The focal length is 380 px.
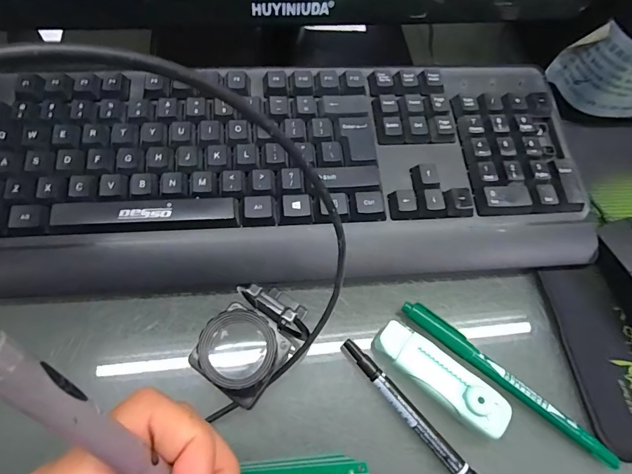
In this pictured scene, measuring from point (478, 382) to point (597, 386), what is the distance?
8.6cm

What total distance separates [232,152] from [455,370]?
19.4cm

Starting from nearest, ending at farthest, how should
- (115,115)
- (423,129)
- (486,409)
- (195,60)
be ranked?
(486,409) → (115,115) → (423,129) → (195,60)

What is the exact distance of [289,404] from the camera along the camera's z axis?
0.227 meters

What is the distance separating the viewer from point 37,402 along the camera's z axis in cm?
8.2

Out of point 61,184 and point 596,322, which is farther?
point 596,322

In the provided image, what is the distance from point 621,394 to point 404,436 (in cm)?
14.2

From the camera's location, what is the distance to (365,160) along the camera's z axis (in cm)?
26.5

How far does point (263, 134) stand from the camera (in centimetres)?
26.2

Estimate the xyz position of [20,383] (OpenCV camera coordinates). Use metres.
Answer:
(-0.063, 0.031, 0.078)

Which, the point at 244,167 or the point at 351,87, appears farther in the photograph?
the point at 351,87

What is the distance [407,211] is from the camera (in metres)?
0.258

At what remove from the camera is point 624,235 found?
279 mm

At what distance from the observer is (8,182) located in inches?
9.06

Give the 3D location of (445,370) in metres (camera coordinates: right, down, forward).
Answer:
(0.075, 0.078, 0.231)

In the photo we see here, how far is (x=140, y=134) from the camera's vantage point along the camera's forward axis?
0.252 meters

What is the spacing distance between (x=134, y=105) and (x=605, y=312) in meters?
0.353

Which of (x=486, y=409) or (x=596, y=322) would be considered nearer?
(x=486, y=409)

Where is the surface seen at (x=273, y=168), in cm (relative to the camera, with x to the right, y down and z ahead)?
(-2.9, -4.6, 25.6)

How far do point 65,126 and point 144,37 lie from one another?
139 mm

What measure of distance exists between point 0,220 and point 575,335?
37.3 centimetres

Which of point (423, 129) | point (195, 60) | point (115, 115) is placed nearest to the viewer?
point (115, 115)

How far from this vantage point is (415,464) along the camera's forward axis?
8.68 inches
